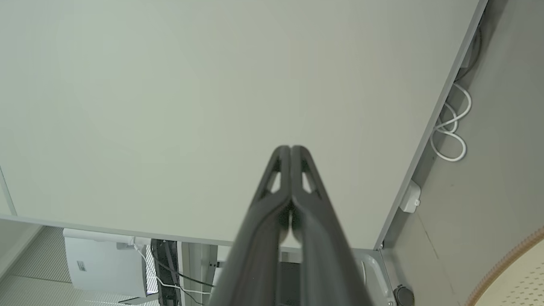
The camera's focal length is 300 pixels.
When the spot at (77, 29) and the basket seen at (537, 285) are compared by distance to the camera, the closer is the basket seen at (537, 285).
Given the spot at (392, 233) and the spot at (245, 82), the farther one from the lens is the spot at (392, 233).
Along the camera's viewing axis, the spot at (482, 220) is 0.628 m out.
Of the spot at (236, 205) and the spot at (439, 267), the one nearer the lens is the spot at (439, 267).
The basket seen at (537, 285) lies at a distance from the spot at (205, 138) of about 0.729 m.
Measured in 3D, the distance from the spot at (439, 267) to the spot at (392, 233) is 0.284 m.
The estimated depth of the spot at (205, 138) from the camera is 0.793 m.
